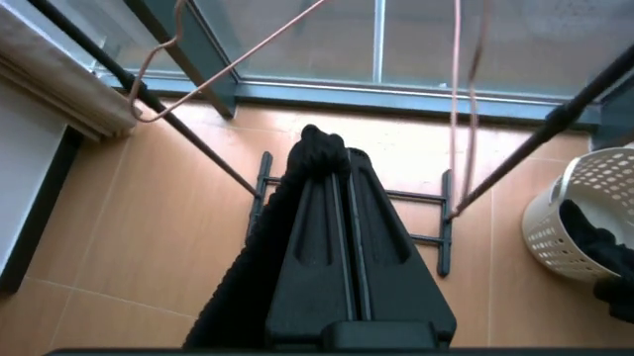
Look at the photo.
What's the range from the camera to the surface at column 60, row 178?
62.2 in
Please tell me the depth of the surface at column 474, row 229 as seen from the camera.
47.9 in
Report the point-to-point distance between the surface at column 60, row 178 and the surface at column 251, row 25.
48.5 in
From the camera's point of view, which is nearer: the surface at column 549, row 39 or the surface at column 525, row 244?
the surface at column 549, row 39
